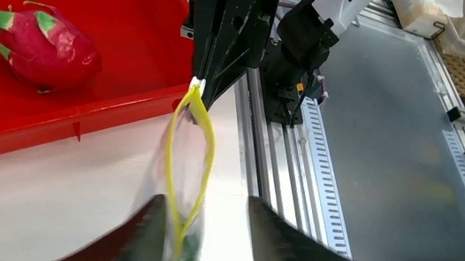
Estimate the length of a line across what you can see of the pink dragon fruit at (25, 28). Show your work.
Actual size ≈ 8.2 cm
Opposite edges: (2, 57), (46, 4)
Size in the image = sqrt((46 - 2)^2 + (57 - 4)^2) = 69 px
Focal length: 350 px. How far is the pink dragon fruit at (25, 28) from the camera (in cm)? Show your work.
Distance = focal length * actual size / size in the image = 350 * 8.2 / 69 = 41.6 cm
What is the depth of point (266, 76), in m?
0.615
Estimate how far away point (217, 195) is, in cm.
48.2
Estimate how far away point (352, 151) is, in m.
0.621
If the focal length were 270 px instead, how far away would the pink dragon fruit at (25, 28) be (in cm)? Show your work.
Distance = focal length * actual size / size in the image = 270 * 8.2 / 69 = 32.1 cm
